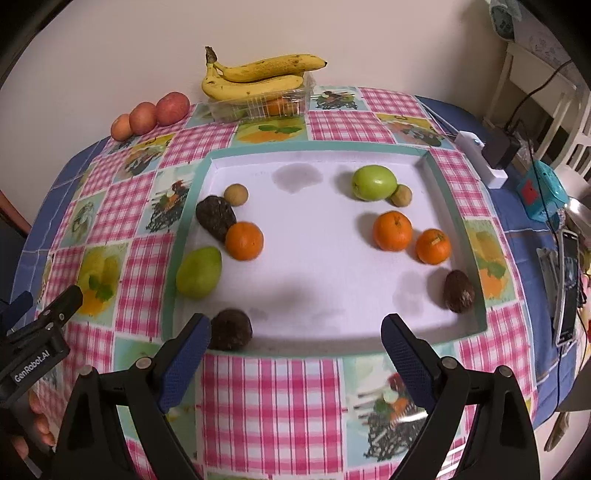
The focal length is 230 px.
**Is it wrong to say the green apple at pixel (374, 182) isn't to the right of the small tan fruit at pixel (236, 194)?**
Yes

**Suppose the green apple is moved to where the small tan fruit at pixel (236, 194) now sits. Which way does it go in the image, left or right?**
Left

